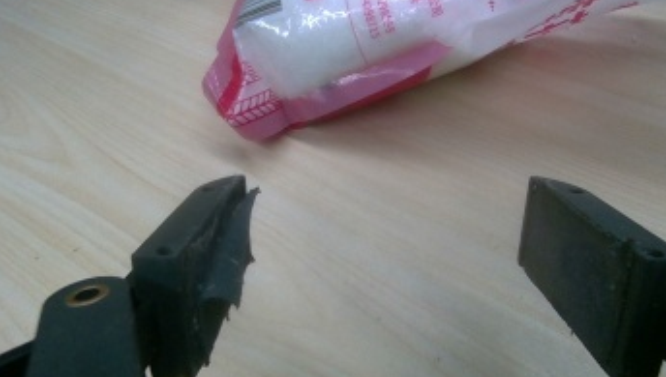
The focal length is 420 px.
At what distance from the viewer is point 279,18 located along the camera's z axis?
5.76 inches

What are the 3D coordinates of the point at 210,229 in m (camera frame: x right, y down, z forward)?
(-0.022, 0.007, 0.077)

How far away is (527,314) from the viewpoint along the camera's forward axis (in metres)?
0.123

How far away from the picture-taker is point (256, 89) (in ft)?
0.506

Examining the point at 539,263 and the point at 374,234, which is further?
the point at 374,234

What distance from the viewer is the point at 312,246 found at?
0.144m

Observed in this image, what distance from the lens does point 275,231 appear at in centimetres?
14.8

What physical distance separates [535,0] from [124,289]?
134 millimetres

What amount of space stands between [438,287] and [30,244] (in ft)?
0.481

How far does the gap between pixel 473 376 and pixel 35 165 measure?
0.608 ft

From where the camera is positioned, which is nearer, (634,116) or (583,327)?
(583,327)

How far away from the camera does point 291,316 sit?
131 millimetres

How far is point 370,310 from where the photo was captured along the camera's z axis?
0.425 ft

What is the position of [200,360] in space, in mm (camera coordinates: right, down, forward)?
(-22, 28, 71)

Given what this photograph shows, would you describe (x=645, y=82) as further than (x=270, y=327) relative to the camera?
Yes

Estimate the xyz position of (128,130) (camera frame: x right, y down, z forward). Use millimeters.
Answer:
(-89, -25, 184)

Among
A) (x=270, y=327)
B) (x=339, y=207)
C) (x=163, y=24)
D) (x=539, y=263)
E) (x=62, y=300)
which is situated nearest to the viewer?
(x=62, y=300)

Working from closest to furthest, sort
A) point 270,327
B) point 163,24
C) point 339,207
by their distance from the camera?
point 270,327 → point 339,207 → point 163,24

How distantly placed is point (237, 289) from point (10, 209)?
13.7 cm

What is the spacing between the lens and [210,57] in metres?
0.206

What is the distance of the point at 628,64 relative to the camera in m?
0.173

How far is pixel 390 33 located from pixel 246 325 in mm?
103

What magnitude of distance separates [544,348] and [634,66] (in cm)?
13.1
